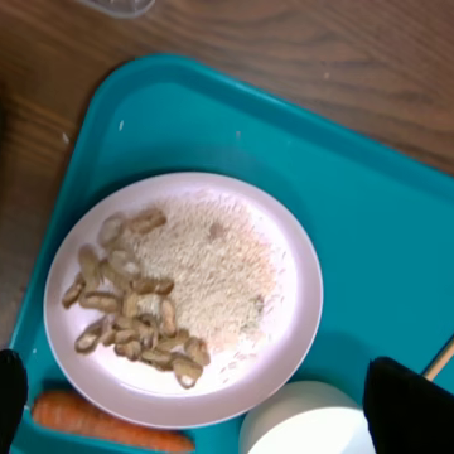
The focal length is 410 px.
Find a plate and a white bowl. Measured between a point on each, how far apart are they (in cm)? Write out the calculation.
Plate: at (138, 392), depth ≈ 29.7 cm
White bowl: at (309, 420), depth ≈ 27.8 cm
Offset across the image ≈ 12.0 cm
Depth offset = 29.7 - 27.8 = 1.9 cm
Total distance = √(offset across the image² + depth offset²) = √(12.0² + 1.9²) = 12.1 cm
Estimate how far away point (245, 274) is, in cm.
28.1
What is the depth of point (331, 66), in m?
0.266
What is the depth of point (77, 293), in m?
0.273
